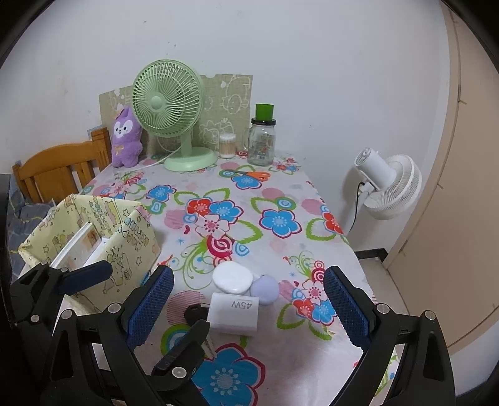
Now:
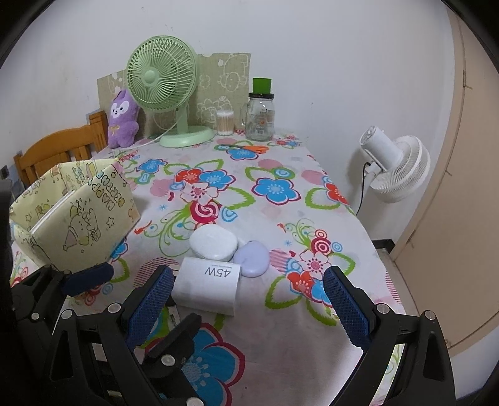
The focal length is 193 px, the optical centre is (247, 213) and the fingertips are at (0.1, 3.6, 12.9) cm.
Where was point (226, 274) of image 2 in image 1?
[248, 306]
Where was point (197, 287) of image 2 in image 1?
[226, 317]
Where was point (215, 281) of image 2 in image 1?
[240, 312]
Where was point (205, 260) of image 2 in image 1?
[230, 295]
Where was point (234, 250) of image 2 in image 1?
[250, 283]
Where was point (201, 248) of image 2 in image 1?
[223, 283]
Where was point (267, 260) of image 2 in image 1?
[277, 291]
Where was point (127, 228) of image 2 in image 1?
[150, 262]
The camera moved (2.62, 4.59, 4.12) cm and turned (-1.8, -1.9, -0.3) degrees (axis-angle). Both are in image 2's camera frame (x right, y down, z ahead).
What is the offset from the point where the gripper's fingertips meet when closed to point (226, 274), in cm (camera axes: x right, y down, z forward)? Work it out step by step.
Match in image 1: (248, 306)
Lens distortion: small
Without the rotation = (248, 306) rotated by (1.8, 1.9, 0.3) degrees = (254, 299)
Parallax in x = 254 - 226 = 28 px
Pixels from centre = 254 - 247 = 7 px
Depth = (focal length · move right - pixels from centre · move ahead) / parallax = (193 · 2.62 - 7 · 4.12) / 28 = (505.66 - 28.84) / 28 = 476.82 / 28 = 17.0 cm
Right of the camera ≈ -2.0 cm
Down from the camera ≈ 5.6 cm
Offset = (right, down, depth) - fingertips = (-2.0, 5.6, 17.0) - (0.1, 3.6, 12.9) = (-2.1, 2.0, 4.1) cm
Would the fingertips close on that exact spot? no
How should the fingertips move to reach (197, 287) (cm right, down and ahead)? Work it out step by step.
Match in image 1: (226, 317)
Lens distortion: large, but it has little effect on this depth
Without the rotation = (226, 317) rotated by (1.8, 1.9, 0.3) degrees = (232, 309)
Parallax in x = 232 - 197 = 35 px
Pixels from centre = 232 - 247 = -15 px
Depth = (focal length · move right - pixels from centre · move ahead) / parallax = (193 · 2.62 - (-15) · 4.12) / 35 = (505.66 - (-61.8)) / 35 = 567.46 / 35 = 16.2 cm
Right of the camera ≈ -4.5 cm
Down from the camera ≈ 6.7 cm
Offset = (right, down, depth) - fingertips = (-4.5, 6.7, 16.2) - (0.1, 3.6, 12.9) = (-4.6, 3.1, 3.3) cm
Would the fingertips close on that exact spot? no
